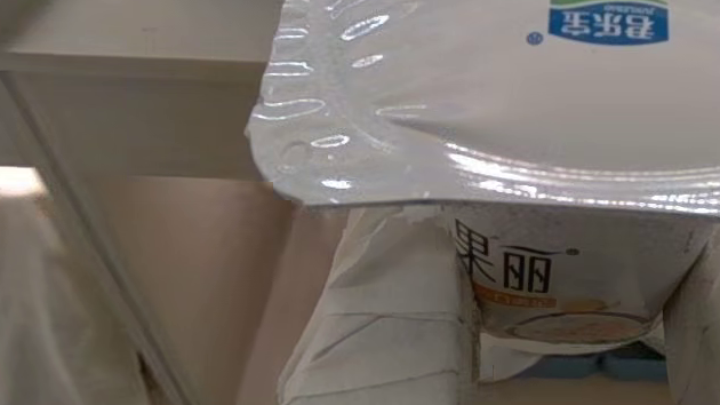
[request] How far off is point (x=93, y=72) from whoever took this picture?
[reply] About 43.2cm.
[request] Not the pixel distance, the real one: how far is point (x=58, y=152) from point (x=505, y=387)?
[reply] About 49.7cm.
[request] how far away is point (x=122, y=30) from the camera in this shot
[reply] About 43.6cm.
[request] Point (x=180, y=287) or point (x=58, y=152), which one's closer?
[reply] Point (x=58, y=152).
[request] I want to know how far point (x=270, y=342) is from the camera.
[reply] About 86.8cm.
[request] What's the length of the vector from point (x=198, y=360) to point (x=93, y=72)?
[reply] About 36.9cm.
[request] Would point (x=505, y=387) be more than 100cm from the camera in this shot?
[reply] No.
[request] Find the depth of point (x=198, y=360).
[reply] About 73.2cm.
